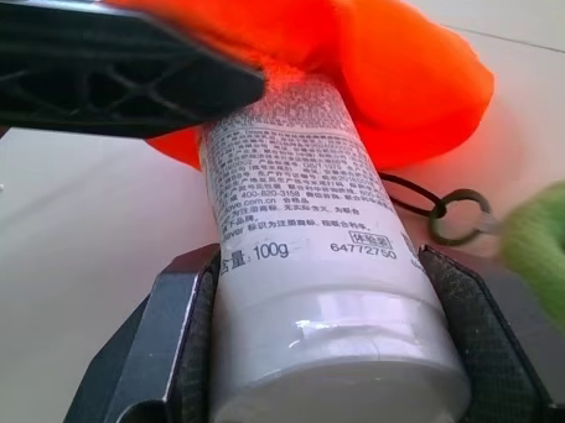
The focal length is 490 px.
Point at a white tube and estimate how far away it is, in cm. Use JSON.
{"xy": [337, 366], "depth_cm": 6.5}
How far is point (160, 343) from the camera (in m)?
0.066
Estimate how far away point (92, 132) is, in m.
0.110
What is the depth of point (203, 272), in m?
0.085
